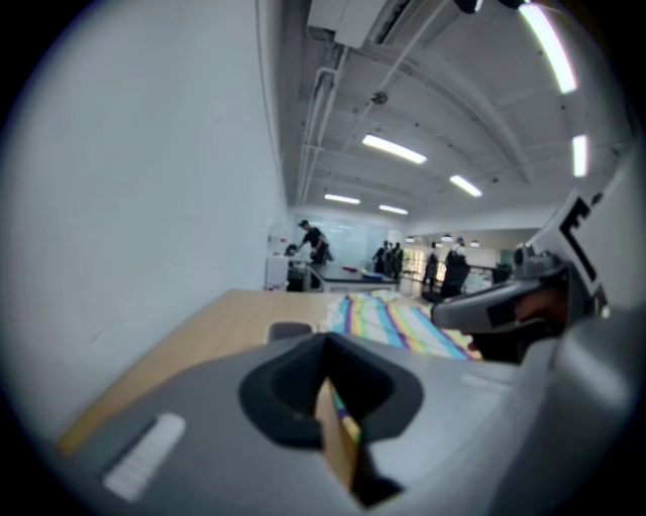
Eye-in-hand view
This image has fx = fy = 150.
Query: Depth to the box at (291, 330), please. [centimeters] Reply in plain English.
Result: From where the picture was taken, the box at (291, 330) is about 29.6 cm away.
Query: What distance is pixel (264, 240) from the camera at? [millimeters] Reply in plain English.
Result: Looking through the camera, pixel (264, 240) is about 1786 mm away.
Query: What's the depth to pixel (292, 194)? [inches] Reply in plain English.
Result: Pixel (292, 194) lies at roughly 186.4 in from the camera.
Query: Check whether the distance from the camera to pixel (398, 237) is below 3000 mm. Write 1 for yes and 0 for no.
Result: 0
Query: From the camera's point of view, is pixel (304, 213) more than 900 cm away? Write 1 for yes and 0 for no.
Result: 0
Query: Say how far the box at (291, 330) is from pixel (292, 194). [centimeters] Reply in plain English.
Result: The distance of the box at (291, 330) from pixel (292, 194) is about 509.5 cm.
